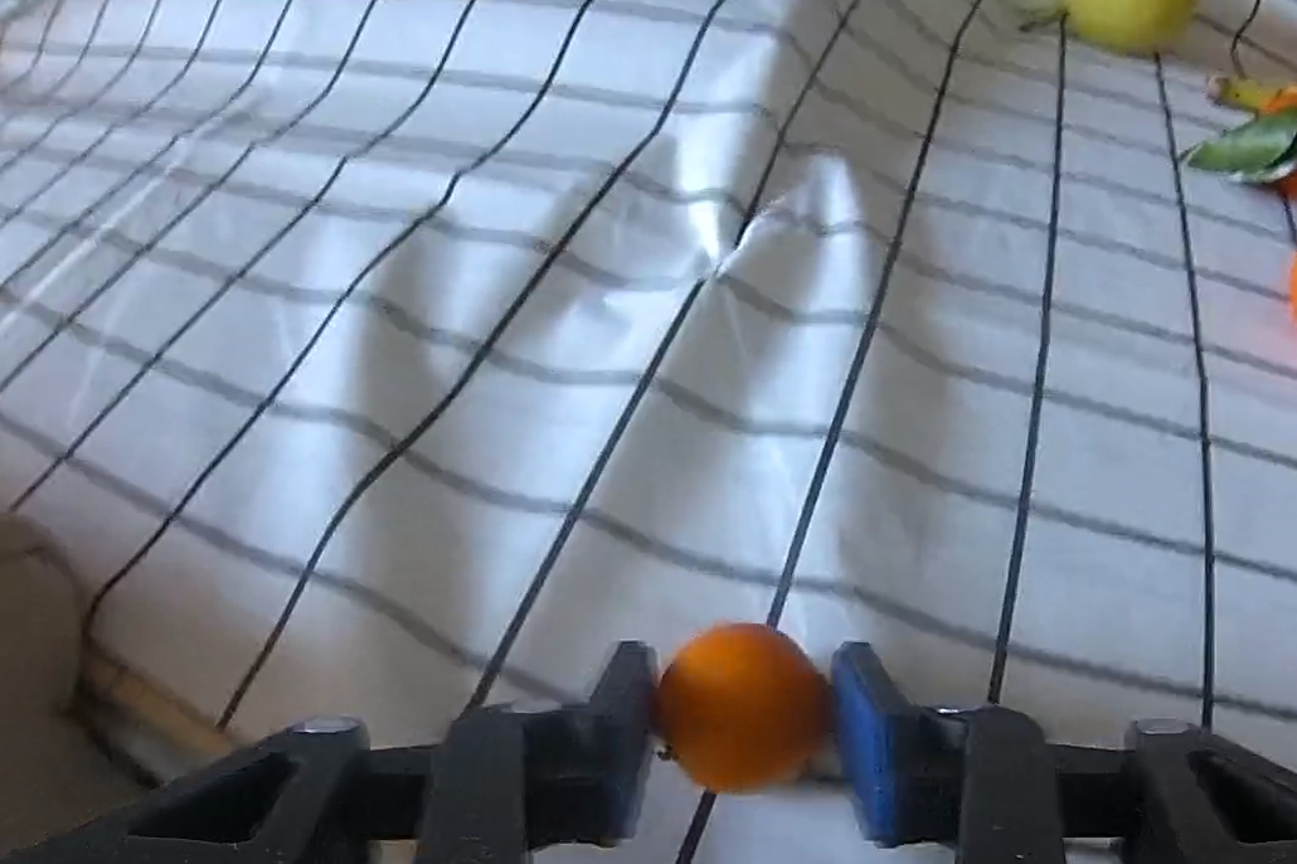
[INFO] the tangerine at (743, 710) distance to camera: 12 cm
